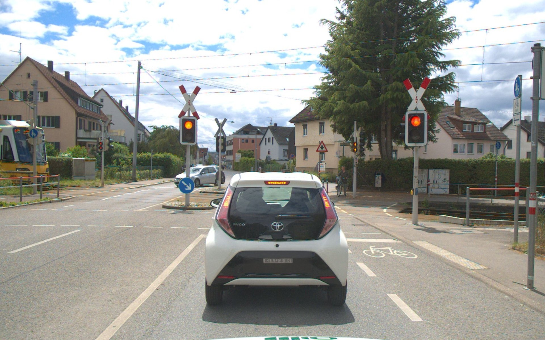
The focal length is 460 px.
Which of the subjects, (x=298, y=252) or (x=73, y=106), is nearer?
(x=298, y=252)

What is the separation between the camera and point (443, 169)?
26157 millimetres

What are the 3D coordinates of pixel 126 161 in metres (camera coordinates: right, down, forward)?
(-17.54, -0.61, 53.33)

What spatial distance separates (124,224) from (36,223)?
244 centimetres

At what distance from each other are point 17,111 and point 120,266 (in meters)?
53.7

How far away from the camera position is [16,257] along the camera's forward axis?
303 inches

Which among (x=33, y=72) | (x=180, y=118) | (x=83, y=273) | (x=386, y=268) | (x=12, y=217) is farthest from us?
(x=33, y=72)

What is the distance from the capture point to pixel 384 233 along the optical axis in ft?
39.3

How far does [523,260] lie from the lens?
791 cm

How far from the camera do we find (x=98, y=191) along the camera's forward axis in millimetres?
26775

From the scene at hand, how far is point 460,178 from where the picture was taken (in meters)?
26.2

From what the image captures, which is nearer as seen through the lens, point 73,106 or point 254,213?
point 254,213

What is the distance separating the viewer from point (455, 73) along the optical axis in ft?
80.8

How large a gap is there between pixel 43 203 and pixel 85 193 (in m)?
6.17

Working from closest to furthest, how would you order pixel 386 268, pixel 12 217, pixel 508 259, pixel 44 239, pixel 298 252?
pixel 298 252
pixel 386 268
pixel 508 259
pixel 44 239
pixel 12 217

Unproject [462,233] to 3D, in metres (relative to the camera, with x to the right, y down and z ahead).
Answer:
(4.71, 1.60, 11.66)

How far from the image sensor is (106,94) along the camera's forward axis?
260 feet

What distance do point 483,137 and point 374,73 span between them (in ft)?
123

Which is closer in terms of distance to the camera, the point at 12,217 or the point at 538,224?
the point at 538,224

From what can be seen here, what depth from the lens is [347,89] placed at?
27.4m

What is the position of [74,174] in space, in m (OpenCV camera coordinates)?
(-14.55, 0.49, 32.95)

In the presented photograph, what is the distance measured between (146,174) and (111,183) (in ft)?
37.2

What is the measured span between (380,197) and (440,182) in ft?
12.7
